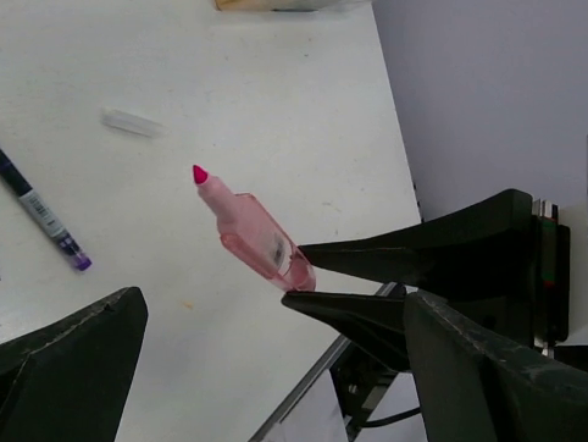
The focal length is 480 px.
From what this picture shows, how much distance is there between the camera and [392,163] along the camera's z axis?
2.237 feet

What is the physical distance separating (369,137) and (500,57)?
216 mm

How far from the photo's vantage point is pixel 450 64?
0.694 m

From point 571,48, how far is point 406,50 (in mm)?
214

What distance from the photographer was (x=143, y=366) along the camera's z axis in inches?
13.23

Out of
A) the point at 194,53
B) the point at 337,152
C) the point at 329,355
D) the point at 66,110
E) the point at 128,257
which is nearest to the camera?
the point at 66,110

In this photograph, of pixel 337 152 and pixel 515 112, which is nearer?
pixel 337 152

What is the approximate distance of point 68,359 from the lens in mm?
98

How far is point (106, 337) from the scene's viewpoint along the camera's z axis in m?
0.118

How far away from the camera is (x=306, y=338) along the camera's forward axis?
0.491 meters

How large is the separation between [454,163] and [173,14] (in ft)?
1.663

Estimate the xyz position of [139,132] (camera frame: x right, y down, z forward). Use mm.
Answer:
(-111, -63, 346)

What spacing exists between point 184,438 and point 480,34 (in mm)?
617

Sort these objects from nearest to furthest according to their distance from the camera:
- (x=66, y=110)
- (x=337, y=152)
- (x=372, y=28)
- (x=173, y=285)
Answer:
(x=66, y=110) → (x=173, y=285) → (x=337, y=152) → (x=372, y=28)

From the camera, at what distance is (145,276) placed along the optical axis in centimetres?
34.4

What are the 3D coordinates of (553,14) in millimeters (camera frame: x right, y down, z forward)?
(325, -259, 611)

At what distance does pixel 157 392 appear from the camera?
344mm

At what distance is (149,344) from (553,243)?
0.882ft

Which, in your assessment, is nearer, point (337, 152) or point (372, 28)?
point (337, 152)

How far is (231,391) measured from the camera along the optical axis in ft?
1.320

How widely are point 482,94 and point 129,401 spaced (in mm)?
609

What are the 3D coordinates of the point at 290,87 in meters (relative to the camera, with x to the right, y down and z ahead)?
(-0.003, -0.137, 0.500)

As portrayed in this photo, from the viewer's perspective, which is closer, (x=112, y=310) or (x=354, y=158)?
(x=112, y=310)
